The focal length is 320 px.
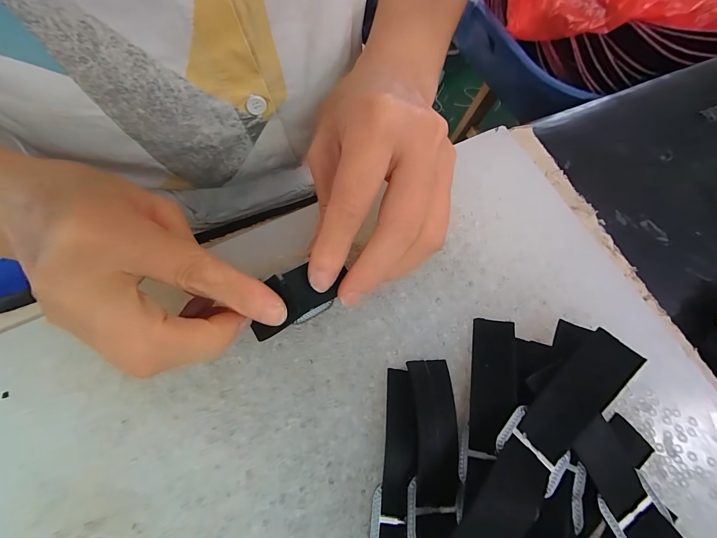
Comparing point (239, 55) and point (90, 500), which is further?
point (239, 55)

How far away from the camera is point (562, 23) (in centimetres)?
36.5

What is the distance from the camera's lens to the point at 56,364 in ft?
0.54

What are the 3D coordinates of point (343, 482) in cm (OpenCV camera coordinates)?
(-0.7, 9.8, 14.9)

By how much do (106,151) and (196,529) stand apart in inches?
8.31

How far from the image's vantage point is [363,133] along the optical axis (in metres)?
0.13

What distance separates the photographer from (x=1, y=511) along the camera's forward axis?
0.466ft

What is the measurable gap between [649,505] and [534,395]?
0.06 meters

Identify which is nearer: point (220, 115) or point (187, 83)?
point (187, 83)

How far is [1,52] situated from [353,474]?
245mm

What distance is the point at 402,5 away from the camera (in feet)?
0.65

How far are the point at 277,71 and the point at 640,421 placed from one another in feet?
0.89

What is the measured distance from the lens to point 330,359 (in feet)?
0.55

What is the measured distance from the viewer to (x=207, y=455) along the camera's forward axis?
15.3 cm

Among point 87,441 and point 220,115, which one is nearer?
point 87,441

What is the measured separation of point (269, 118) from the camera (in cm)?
22.1

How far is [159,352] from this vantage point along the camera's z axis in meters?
0.12

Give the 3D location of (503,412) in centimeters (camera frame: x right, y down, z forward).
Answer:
(6.6, 6.5, 14.5)

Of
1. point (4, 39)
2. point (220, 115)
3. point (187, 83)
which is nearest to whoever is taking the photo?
point (4, 39)

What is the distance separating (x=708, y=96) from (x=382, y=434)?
1.294ft

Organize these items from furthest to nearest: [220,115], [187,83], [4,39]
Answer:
1. [220,115]
2. [187,83]
3. [4,39]

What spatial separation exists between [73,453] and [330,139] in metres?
0.19

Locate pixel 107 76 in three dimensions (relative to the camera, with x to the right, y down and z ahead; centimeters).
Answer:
(-12.8, -9.8, 16.5)
